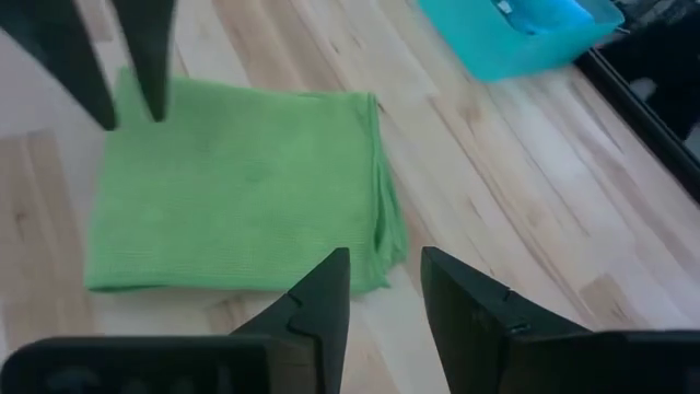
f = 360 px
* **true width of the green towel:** 7.9 inches
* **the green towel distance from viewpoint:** 9.7 inches
